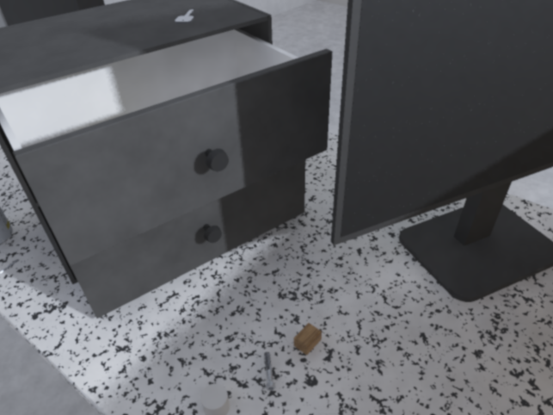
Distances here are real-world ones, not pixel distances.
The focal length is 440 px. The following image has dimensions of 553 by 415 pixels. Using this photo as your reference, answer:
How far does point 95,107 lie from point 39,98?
0.252ft

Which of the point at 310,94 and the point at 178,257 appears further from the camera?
the point at 178,257

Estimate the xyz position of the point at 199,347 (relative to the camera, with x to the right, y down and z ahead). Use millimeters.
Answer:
(-107, 195, 609)

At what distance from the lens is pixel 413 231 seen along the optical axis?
760mm

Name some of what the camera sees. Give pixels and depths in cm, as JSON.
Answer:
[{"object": "bolt", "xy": [268, 372], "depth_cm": 56.6}, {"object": "block", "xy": [307, 338], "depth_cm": 58.9}, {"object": "cylinder", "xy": [215, 401], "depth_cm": 51.9}]

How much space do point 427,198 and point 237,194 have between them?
27.5cm

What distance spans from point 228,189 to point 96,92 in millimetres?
256

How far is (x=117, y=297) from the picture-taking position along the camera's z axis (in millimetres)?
644

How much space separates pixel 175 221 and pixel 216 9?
338mm

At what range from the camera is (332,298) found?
66.7 cm

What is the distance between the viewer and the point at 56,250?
0.654m

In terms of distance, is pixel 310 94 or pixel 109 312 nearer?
pixel 310 94

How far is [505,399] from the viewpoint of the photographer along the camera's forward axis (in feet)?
1.771

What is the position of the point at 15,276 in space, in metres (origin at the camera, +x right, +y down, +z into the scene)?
(-0.429, 0.114, 0.720)

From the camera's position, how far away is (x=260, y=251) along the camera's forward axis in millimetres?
748

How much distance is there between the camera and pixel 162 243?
64.3 centimetres

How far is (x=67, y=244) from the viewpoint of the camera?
0.491 meters
